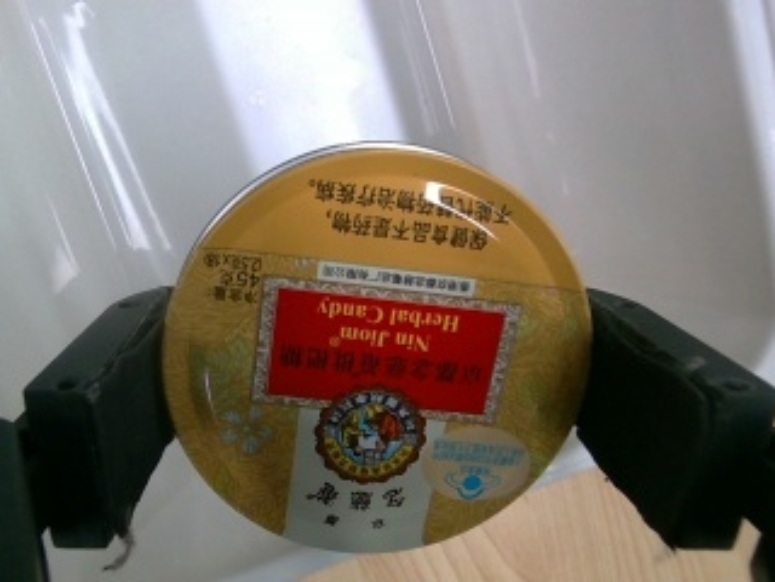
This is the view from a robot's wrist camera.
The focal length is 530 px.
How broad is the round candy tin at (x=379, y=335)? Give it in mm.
67 mm or so.
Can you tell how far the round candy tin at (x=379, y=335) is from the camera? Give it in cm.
I'd say 8.2 cm.
